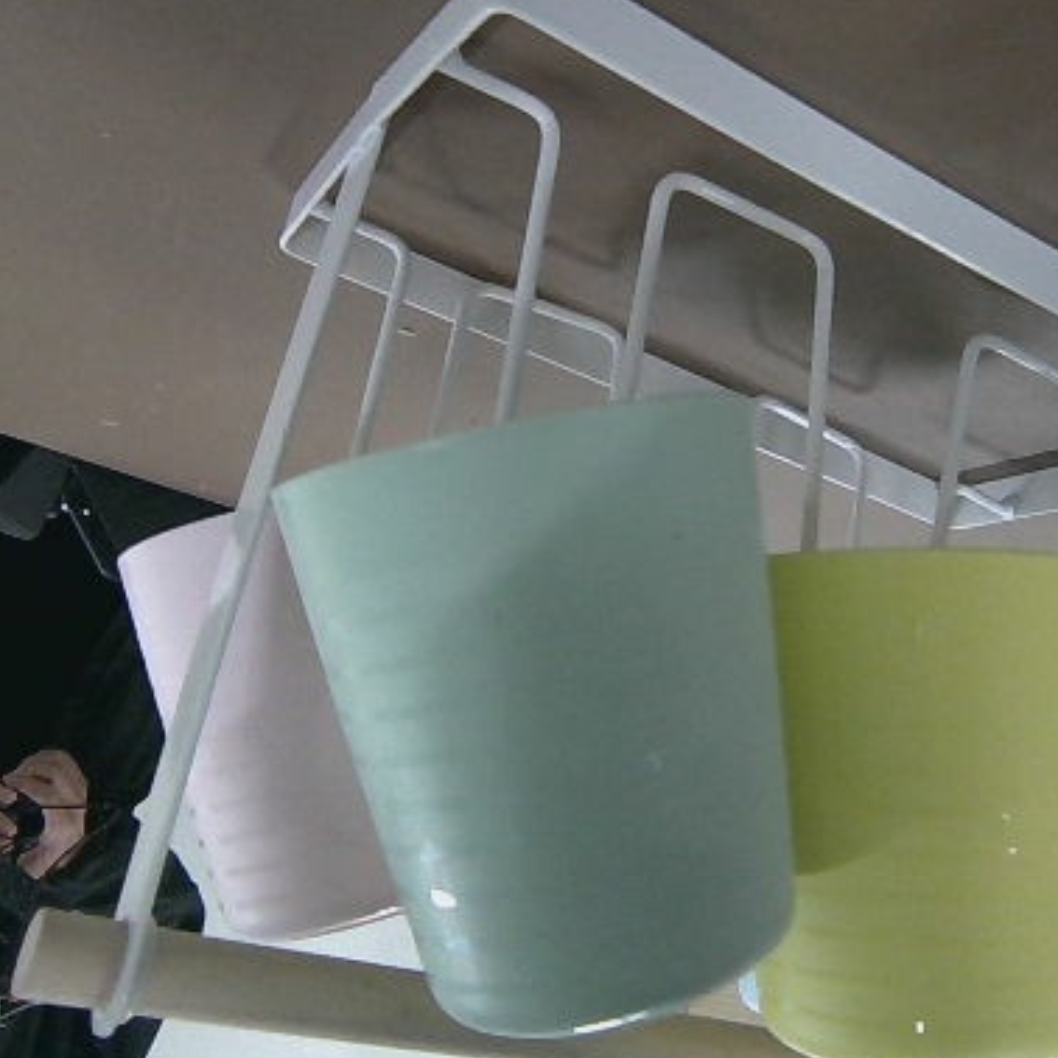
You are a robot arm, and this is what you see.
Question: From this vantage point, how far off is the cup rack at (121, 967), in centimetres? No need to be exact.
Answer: 20 centimetres

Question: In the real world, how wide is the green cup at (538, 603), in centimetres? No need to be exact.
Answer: 6 centimetres

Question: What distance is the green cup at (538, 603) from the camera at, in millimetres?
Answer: 171 millimetres

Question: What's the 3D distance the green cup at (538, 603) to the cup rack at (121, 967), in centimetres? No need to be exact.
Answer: 10 centimetres

